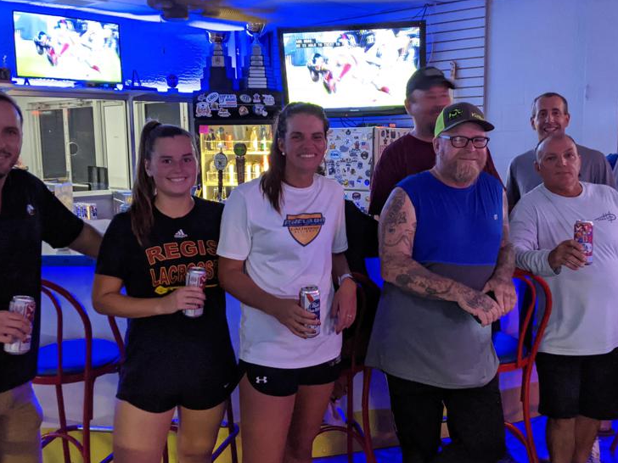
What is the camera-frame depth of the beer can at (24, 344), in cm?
189.0
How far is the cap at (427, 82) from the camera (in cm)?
291.6
